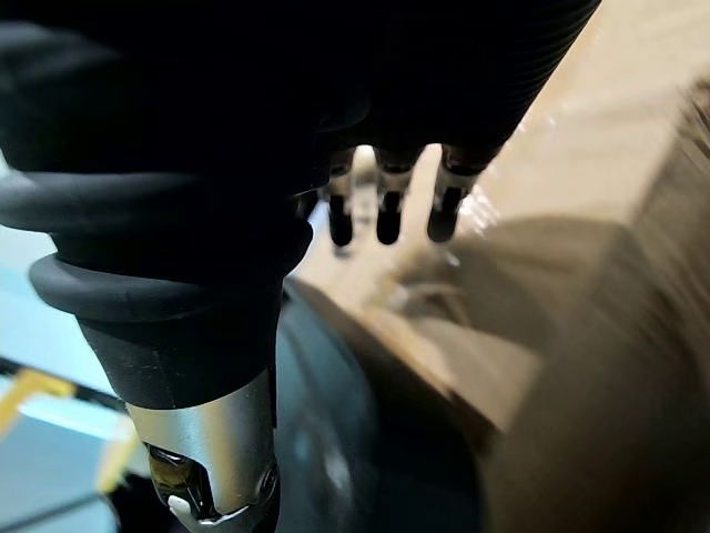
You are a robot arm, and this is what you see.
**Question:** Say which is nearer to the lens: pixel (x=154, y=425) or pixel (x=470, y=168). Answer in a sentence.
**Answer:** Weighing pixel (x=154, y=425) against pixel (x=470, y=168) for camera distance, the nearer is pixel (x=154, y=425).

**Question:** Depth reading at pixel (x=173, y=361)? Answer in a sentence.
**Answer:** Pixel (x=173, y=361) sits 7.0 cm from the camera.

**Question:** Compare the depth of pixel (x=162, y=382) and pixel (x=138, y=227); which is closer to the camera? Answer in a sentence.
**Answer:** Weighing pixel (x=162, y=382) against pixel (x=138, y=227) for camera distance, the nearer is pixel (x=138, y=227).

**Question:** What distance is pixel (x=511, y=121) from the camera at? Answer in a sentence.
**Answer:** Measured from the camera, pixel (x=511, y=121) is 8.5 cm away.

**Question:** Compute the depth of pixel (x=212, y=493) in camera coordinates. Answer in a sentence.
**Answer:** The camera depth at pixel (x=212, y=493) is 9.5 cm.

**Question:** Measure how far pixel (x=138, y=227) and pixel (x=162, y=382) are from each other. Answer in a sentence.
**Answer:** In the real scene, pixel (x=138, y=227) and pixel (x=162, y=382) are separated by 3.7 cm, point to point.

